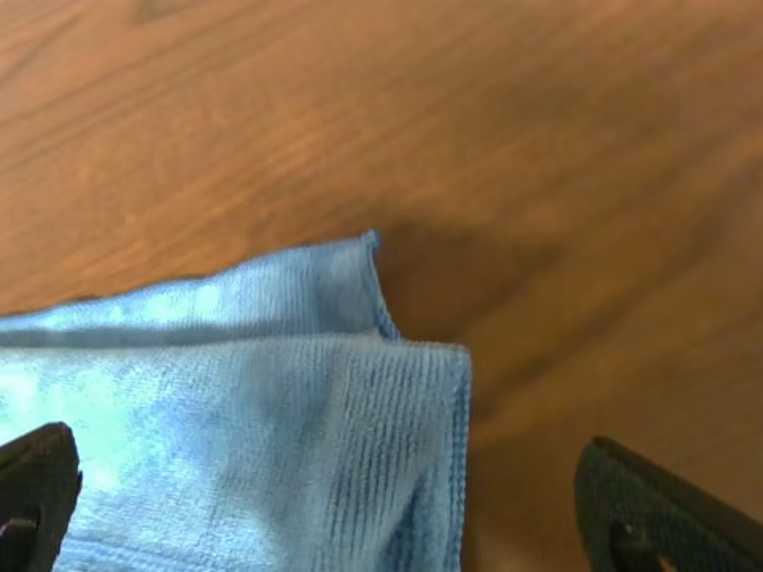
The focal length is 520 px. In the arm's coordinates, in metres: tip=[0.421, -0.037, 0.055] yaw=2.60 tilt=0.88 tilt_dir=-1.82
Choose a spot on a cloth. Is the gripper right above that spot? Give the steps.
Cloth: at (267, 420)
Where the gripper would land: (377, 481)
Gap right in the image ≈ -0.031 m
Gap up in the image ≈ 0.016 m
Image right, in the arm's axes = (cos(yaw), sin(yaw)) = (cos(2.60), sin(2.60)) = (-0.857, 0.516)
Image up, in the arm's axes = (-sin(yaw), cos(yaw)) = (-0.516, -0.857)
Move = gap right × image right + gap up × image up = -0.031 × (-0.857, 0.516) + 0.016 × (-0.516, -0.857) = (0.018, -0.030) m
Goal = tip + move = (0.421, -0.037) + (0.018, -0.030) = (0.439, -0.067) m
Distance to move = √(0.018² + (-0.030)²) = 0.035 m
Lined up (within 0.02 m)? 0.035 ≥ 0.02, so no
